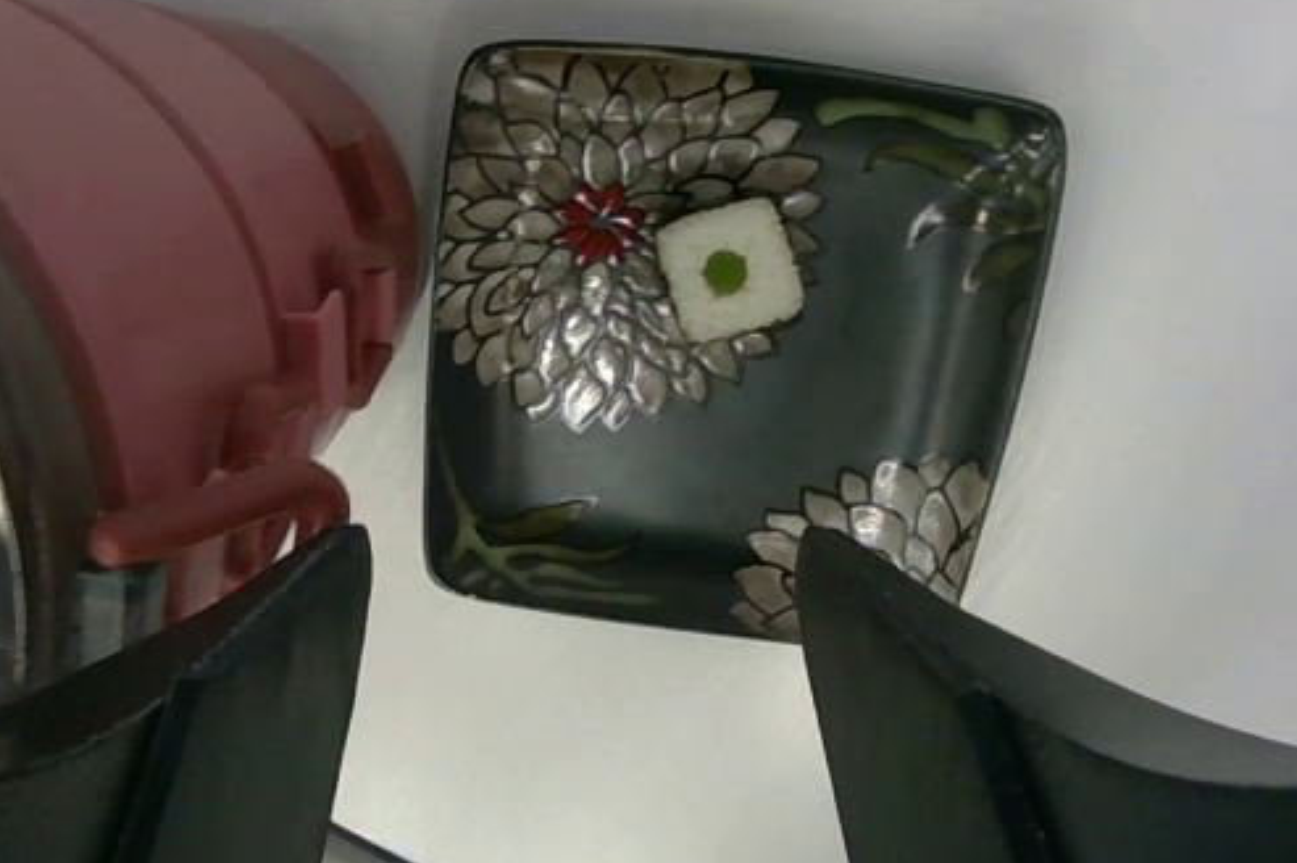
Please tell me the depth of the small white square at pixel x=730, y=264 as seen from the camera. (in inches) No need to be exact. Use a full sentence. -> The small white square at pixel x=730, y=264 sits 13 in from the camera.
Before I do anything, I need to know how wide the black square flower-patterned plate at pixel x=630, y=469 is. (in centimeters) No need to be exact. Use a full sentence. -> The black square flower-patterned plate at pixel x=630, y=469 measures 19 cm across.
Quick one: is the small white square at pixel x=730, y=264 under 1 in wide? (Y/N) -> N
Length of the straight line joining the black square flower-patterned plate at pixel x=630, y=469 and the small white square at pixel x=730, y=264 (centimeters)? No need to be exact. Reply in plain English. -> Straight-line distance, the black square flower-patterned plate at pixel x=630, y=469 to the small white square at pixel x=730, y=264: 9 cm.
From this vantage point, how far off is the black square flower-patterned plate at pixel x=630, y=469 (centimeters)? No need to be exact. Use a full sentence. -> The estimated depth of the black square flower-patterned plate at pixel x=630, y=469 from the camera is 37 cm.
